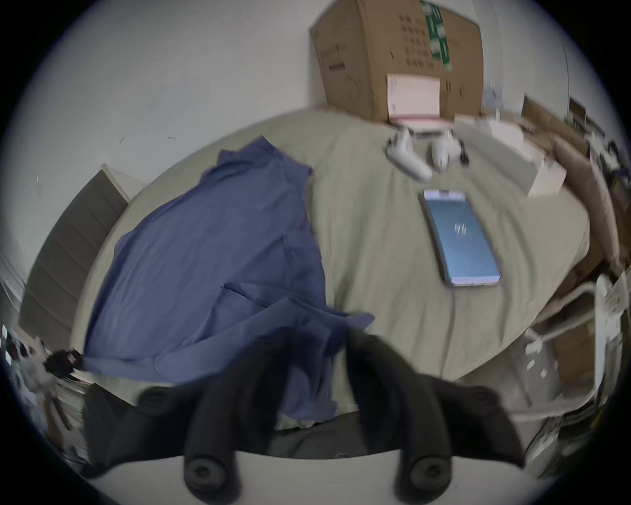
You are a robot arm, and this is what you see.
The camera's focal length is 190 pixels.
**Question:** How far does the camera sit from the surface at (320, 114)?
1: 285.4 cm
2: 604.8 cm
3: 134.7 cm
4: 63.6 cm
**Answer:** 4

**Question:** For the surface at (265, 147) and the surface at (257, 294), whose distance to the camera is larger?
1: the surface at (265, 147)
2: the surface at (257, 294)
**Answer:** 1

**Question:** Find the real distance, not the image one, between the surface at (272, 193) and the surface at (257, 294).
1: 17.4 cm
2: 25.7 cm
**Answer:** 1

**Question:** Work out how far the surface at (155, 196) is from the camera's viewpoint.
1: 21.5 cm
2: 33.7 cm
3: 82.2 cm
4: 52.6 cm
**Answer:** 4

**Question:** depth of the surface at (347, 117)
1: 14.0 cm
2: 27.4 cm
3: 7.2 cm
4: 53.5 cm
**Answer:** 4

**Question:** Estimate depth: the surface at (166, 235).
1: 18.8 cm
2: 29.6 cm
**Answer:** 2

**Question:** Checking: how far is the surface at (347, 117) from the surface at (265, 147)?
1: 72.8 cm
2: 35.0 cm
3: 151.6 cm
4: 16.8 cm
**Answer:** 2

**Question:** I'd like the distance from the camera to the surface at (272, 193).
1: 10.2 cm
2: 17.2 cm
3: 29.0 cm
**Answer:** 3

